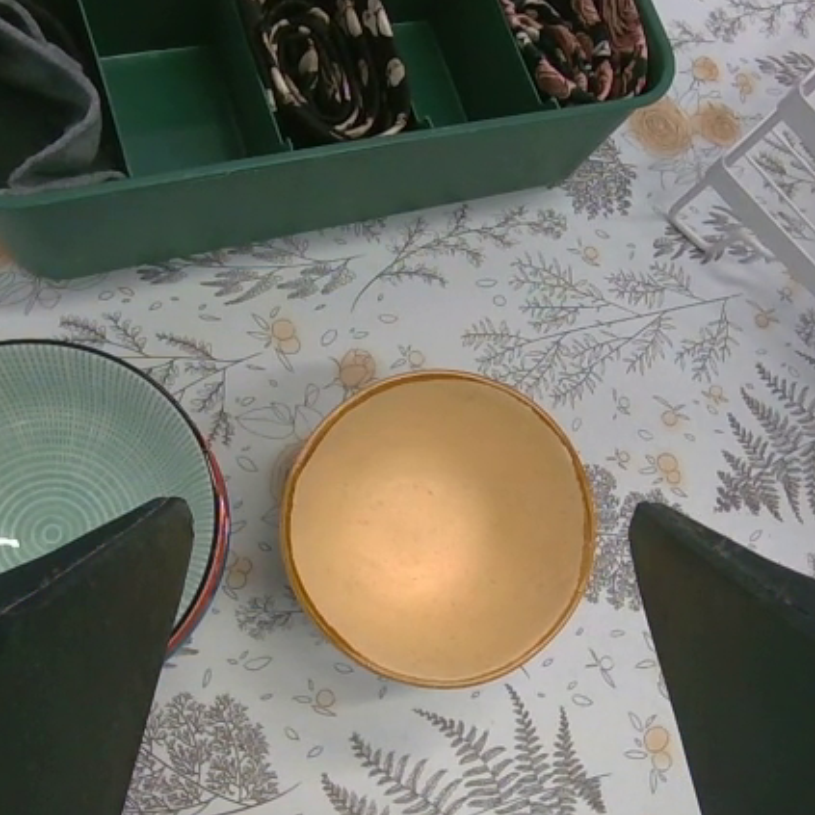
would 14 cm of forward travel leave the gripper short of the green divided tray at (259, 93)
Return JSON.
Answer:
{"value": true}
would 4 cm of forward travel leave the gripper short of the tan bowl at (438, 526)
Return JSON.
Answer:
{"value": true}
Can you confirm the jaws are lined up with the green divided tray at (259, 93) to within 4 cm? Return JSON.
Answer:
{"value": false}
